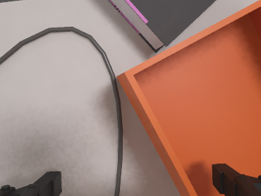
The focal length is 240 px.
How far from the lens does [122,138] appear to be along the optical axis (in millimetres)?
182

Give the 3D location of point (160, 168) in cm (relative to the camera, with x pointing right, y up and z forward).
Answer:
(2.4, -5.6, 19.0)

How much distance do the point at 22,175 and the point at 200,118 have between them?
0.462 feet

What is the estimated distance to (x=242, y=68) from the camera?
0.620 ft

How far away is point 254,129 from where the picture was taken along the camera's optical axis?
0.635 feet

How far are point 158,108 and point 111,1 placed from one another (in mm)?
90

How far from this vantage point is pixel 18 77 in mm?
174

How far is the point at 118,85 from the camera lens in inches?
7.18

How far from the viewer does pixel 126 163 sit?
0.19 m

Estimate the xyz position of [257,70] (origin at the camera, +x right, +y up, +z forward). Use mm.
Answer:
(105, 22, 191)

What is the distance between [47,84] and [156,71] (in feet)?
0.27

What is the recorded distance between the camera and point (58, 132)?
0.591 ft

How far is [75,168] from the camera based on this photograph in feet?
0.60
